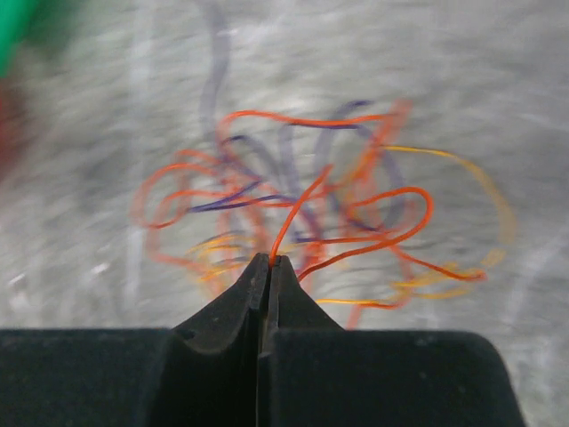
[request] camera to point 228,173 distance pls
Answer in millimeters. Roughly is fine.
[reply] ~213 millimetres.
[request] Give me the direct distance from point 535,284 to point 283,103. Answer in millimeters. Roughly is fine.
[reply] ~152 millimetres.
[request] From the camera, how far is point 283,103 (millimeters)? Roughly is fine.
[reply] ~195 millimetres.
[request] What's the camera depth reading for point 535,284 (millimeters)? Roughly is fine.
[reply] ~184 millimetres.
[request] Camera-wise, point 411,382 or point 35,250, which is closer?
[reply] Point 411,382.
